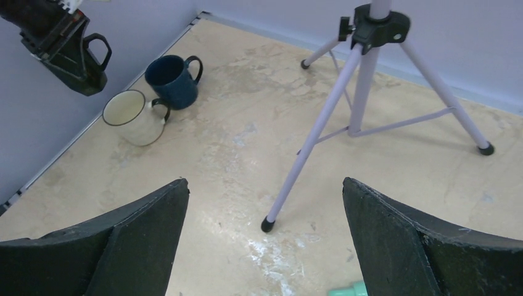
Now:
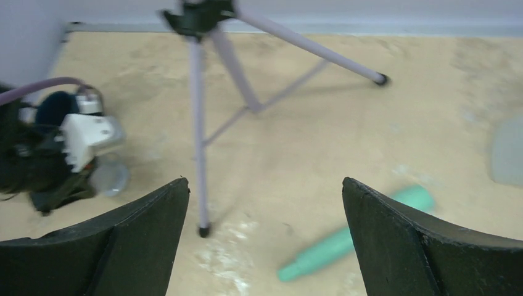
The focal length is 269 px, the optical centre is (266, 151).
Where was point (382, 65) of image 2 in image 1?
[489, 135]
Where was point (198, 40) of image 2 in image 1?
[362, 51]
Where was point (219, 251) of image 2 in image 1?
[274, 250]
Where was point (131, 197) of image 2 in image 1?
[206, 170]
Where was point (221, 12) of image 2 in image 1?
[395, 35]
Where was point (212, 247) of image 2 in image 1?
[268, 244]
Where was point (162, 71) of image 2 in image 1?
[270, 73]
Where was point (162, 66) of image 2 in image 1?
[271, 69]
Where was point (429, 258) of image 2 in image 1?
on the gripper
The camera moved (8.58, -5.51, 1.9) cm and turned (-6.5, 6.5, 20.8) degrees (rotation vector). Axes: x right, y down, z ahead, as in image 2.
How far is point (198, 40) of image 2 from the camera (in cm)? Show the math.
Same point in image 1: (362, 51)
Lens distortion: small
With the camera's turn undone = (362, 51) rotated by (6.5, -6.5, -20.8) degrees = (286, -5)
Parallax in x = 286 - 198 = 88 px
Pixels from centre = 286 - 266 = 20 px
Depth = (focal length · move right - pixels from centre · move ahead) / parallax = (269 · 8.58 - 20 · 1.9) / 88 = (2308.02 - 38) / 88 = 2270.02 / 88 = 25.8 cm
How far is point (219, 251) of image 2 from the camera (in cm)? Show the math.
Same point in image 1: (274, 250)
Lens distortion: small
With the camera's turn undone = (274, 250) rotated by (6.5, -6.5, -20.8) degrees = (272, 213)
Parallax in x = 272 - 219 = 53 px
Pixels from centre = 272 - 266 = 6 px
Depth = (focal length · move right - pixels from centre · move ahead) / parallax = (269 · 8.58 - 6 · 1.9) / 53 = (2308.02 - 11.4) / 53 = 2296.62 / 53 = 43.3 cm
